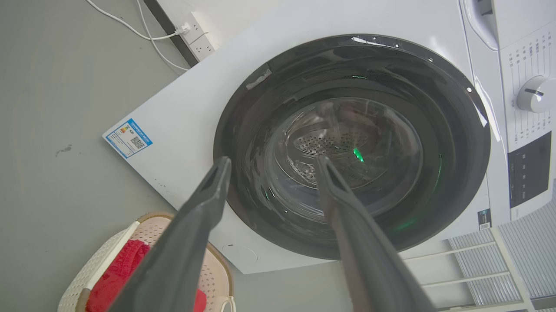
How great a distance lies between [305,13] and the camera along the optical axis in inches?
11.64

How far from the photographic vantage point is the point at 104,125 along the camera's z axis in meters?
0.54

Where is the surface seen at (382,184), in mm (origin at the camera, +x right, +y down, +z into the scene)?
(228, 78, 458)

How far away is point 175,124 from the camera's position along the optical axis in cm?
43.7

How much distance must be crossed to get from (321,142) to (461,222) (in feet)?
1.34

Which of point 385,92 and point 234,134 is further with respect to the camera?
point 234,134

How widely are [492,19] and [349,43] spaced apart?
0.21 metres

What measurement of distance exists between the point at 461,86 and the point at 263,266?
0.67 metres

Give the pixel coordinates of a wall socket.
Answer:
(197, 33)

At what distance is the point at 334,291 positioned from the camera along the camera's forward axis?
1297 mm

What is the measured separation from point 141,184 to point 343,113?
53.8 cm

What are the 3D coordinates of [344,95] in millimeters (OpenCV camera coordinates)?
(108, -85, 337)

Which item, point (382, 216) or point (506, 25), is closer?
point (506, 25)

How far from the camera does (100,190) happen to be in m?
0.48

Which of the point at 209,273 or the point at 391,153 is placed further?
the point at 209,273

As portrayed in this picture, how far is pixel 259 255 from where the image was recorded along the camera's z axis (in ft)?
2.09

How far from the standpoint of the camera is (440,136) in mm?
338

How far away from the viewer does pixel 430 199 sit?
396 millimetres
